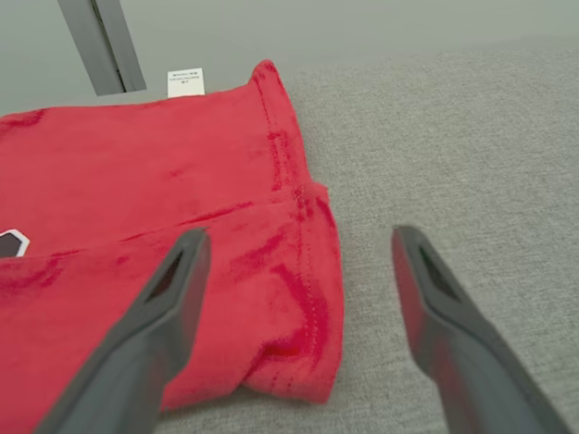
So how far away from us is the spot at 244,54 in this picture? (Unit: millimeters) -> 649 millimeters
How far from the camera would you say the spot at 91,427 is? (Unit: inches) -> 2.4 inches
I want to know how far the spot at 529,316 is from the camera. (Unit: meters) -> 0.171 meters
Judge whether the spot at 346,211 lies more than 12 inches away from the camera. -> no
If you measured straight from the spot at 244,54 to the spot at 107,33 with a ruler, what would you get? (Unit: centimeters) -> 18.8 centimeters
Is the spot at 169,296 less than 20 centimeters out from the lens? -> yes
